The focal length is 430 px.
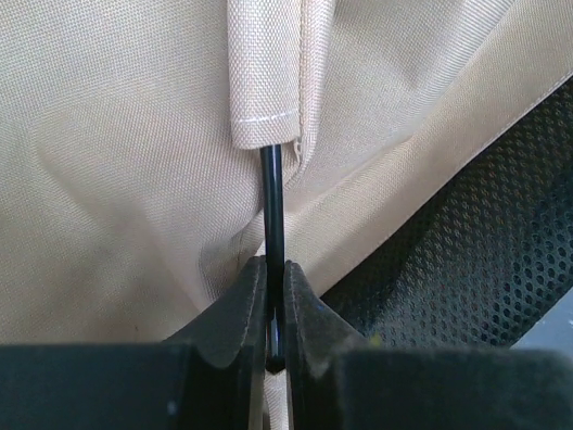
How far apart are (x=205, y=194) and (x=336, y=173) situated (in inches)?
2.19

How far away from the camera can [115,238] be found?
138 mm

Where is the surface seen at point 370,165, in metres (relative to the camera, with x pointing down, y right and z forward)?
(-0.020, 0.034, 0.172)

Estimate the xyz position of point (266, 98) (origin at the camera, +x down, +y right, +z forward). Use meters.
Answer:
(-0.030, -0.005, 0.108)

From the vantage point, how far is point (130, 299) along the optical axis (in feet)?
0.49

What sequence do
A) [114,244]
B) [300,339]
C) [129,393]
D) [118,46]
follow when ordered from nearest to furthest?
[129,393] → [300,339] → [118,46] → [114,244]

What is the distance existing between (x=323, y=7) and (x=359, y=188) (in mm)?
81

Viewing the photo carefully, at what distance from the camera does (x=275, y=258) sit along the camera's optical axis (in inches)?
5.14

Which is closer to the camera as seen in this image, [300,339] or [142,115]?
[300,339]

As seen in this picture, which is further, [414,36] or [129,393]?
[414,36]

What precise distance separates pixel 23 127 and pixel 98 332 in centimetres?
7.4

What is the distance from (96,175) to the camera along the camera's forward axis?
0.13m

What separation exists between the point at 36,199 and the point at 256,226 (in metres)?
0.07

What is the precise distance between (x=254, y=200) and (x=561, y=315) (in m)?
0.40

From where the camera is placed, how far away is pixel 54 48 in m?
0.11

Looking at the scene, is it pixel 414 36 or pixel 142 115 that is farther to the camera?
pixel 414 36

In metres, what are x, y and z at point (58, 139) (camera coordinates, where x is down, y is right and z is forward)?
(-0.022, -0.066, 0.121)

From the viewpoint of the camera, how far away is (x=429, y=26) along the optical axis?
14.1 cm

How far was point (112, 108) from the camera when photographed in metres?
0.12

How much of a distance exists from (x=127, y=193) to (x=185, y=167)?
0.02 meters

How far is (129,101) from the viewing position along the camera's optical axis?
0.391 feet

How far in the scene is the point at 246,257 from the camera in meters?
0.14

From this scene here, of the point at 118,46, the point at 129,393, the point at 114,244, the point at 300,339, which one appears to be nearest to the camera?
the point at 129,393
